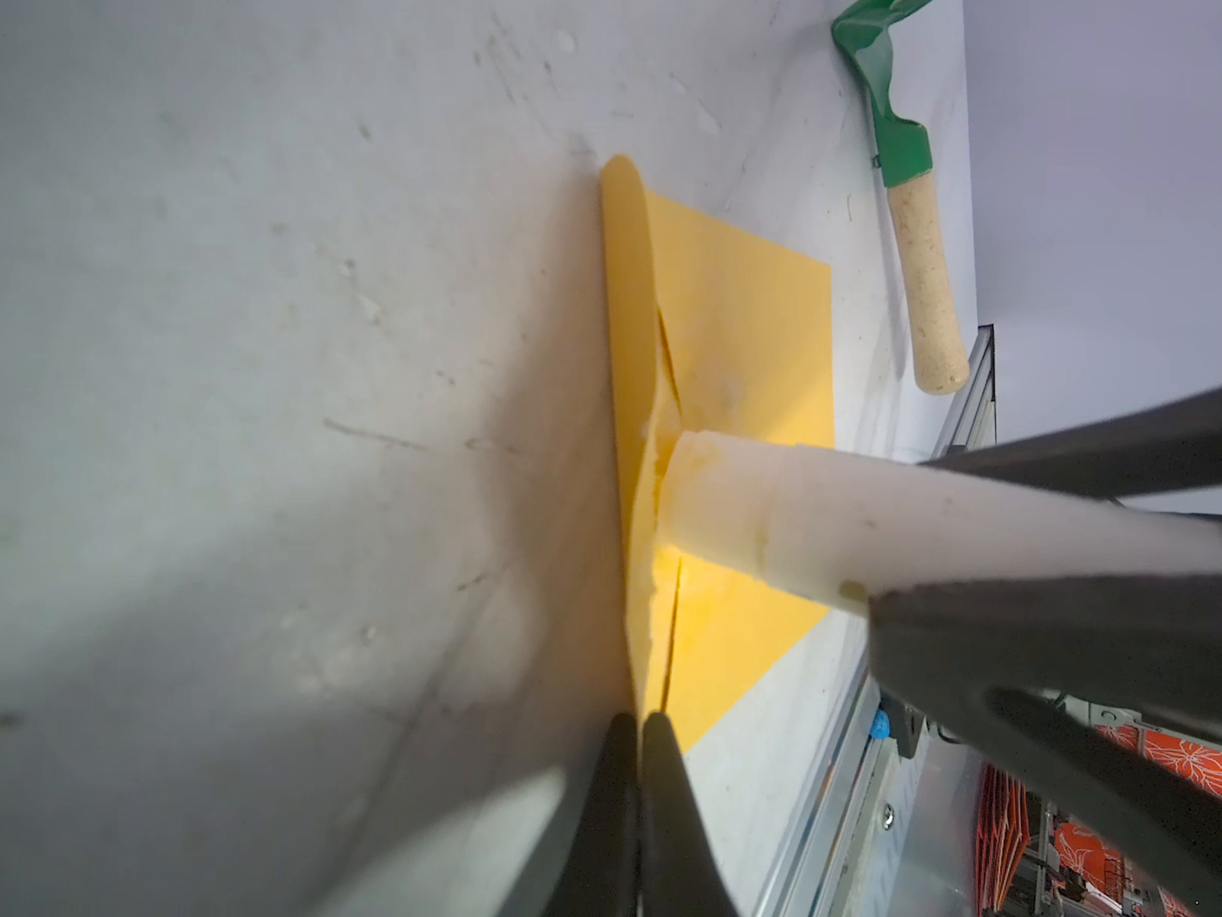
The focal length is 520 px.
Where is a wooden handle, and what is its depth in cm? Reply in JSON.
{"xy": [939, 351], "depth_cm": 22.8}
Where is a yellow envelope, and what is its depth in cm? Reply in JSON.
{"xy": [719, 300], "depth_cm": 11.7}
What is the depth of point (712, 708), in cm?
12.3
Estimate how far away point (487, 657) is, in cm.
7.6
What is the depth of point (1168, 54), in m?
0.365
